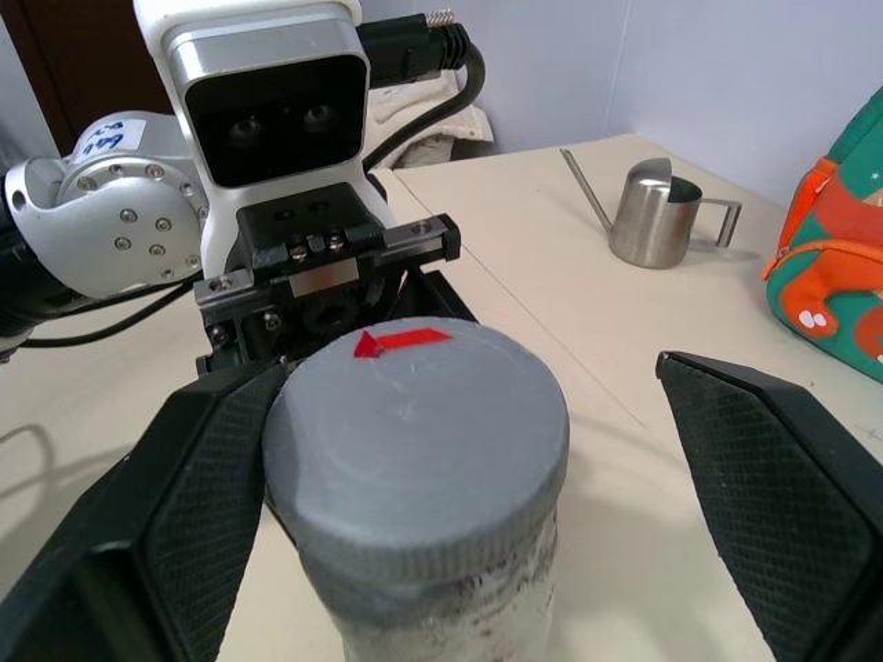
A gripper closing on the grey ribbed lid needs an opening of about 0.047m.
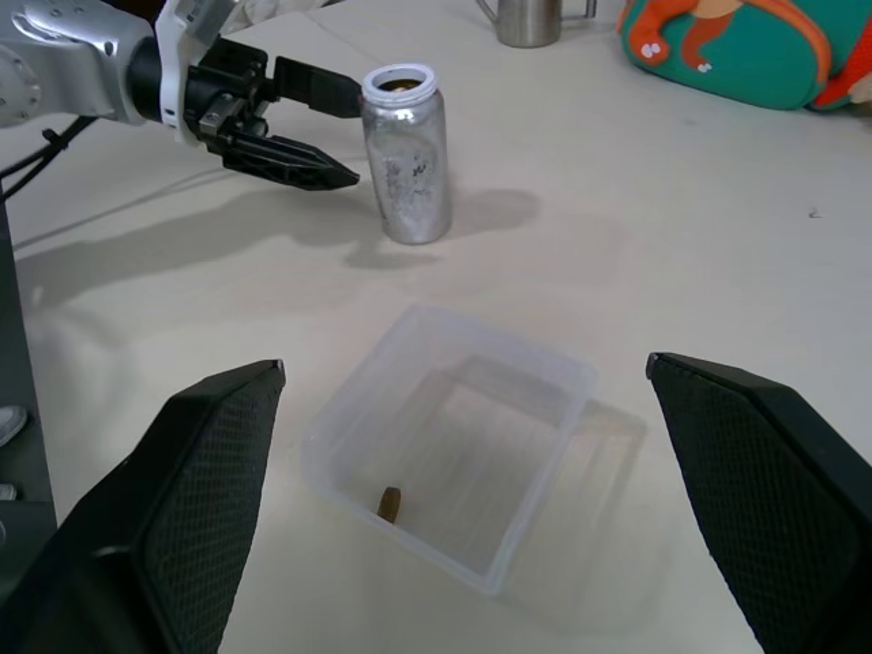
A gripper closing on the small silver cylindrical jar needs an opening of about 0.049m.
